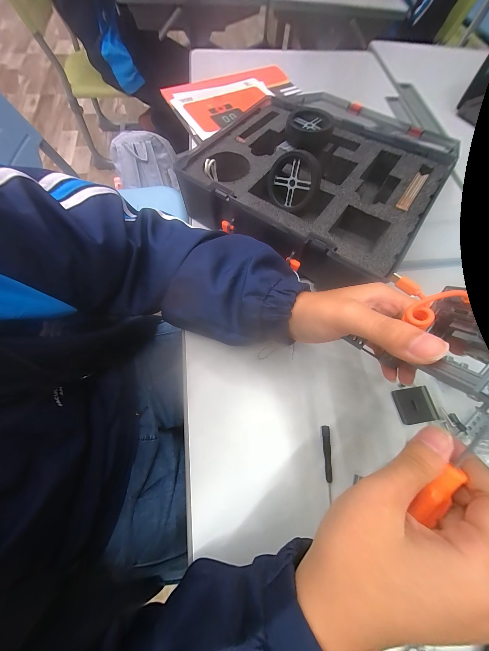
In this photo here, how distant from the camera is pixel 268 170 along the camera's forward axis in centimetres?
28.6

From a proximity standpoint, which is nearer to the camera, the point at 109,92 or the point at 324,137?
the point at 324,137

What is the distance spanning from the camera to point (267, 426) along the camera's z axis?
23.6cm

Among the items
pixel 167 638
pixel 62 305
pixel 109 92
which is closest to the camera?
pixel 167 638

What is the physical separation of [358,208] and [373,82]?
0.819 meters

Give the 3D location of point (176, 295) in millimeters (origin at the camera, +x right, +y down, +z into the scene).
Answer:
(-72, -32, 225)

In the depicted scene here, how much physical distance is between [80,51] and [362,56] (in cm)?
137.7

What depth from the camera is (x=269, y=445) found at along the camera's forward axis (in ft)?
0.748

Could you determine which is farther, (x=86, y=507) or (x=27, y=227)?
(x=86, y=507)

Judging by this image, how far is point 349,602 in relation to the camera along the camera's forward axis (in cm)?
10.2

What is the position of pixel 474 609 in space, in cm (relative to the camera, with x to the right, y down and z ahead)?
(9.5, 11.8, 8.8)

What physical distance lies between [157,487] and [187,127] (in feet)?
2.100

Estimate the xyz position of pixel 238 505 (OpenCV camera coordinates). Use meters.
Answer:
(-0.006, 0.178, 0.209)

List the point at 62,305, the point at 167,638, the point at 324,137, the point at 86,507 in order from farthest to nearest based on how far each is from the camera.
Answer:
1. the point at 324,137
2. the point at 86,507
3. the point at 62,305
4. the point at 167,638

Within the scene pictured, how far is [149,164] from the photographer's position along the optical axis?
868mm

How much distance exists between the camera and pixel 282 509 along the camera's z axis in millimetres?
205

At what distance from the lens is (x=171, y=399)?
1.286 ft

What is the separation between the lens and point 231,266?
216mm

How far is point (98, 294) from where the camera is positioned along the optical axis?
0.215 metres

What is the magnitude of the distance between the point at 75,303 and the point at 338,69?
3.222ft

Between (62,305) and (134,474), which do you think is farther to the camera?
(134,474)

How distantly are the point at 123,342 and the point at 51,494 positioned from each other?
184 millimetres

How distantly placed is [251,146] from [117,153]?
868 millimetres
